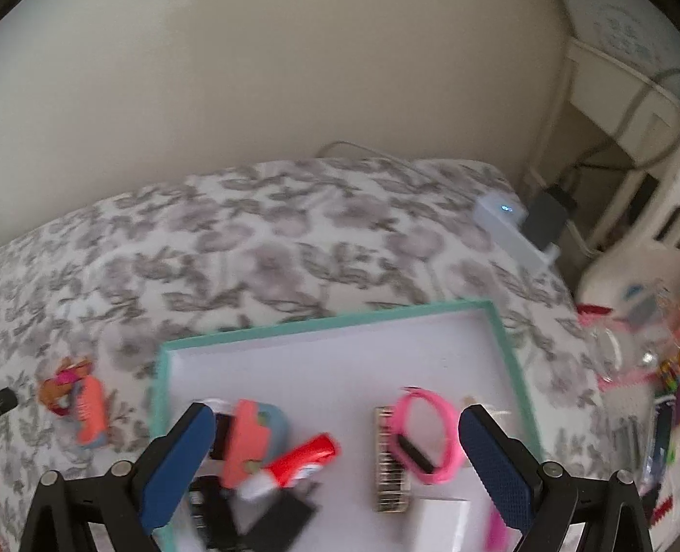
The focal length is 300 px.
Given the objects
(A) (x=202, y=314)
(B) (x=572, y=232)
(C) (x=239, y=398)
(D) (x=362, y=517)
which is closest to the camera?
(D) (x=362, y=517)

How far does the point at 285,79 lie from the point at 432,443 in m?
0.470

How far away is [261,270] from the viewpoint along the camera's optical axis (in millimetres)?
303

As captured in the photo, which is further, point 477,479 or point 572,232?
point 572,232

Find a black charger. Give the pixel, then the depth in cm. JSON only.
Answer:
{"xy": [545, 214], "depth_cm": 26.1}

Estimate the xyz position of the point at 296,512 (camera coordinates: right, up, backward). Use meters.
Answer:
(-0.027, -0.143, -0.140)

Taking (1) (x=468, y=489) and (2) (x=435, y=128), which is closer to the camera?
(1) (x=468, y=489)

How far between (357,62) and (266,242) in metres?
0.291

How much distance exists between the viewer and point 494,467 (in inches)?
2.63

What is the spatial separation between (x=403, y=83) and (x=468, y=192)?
0.190 meters

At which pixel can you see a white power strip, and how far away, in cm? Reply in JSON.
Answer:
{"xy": [514, 231], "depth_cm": 30.5}

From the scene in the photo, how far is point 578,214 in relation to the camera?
35.0cm

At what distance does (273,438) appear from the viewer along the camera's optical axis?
0.187m

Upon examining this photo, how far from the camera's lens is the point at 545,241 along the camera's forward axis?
275 mm

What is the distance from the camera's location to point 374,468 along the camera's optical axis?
0.623 ft

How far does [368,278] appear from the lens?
29.7cm

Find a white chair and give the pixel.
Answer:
(659, 229)

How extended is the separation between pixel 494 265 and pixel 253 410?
28.8 centimetres

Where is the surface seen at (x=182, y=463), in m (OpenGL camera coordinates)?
(-0.048, -0.054, -0.067)

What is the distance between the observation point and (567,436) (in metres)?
0.192
